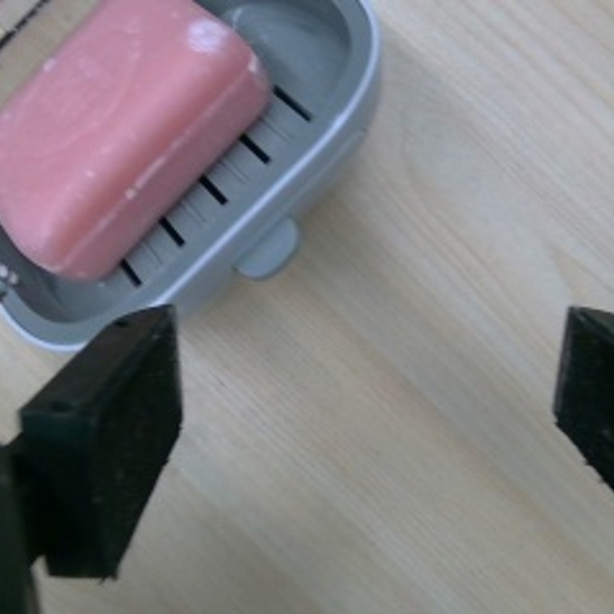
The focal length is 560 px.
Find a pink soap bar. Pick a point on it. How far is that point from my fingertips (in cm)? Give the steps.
Where the fingertips would meet: at (365, 339), depth ≈ 11.2 cm
Pink soap bar: at (116, 134), depth ≈ 14.3 cm
Ahead = object depth - fingertip depth = 14.3 - 11.2 = 3.1 cm
Right of the fingertips ≈ -6.2 cm
Down from the fingertips ≈ -5.1 cm
Total distance = sqrt(ahead^2 + right^2 + down^2) = sqrt(3.1^2 + (-6.2)^2 + (-5.1)^2) = 8.6 cm
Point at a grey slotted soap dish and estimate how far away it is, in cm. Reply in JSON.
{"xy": [323, 116], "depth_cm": 14.6}
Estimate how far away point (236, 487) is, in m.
0.20
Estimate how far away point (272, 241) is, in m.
0.15
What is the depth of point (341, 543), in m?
0.20
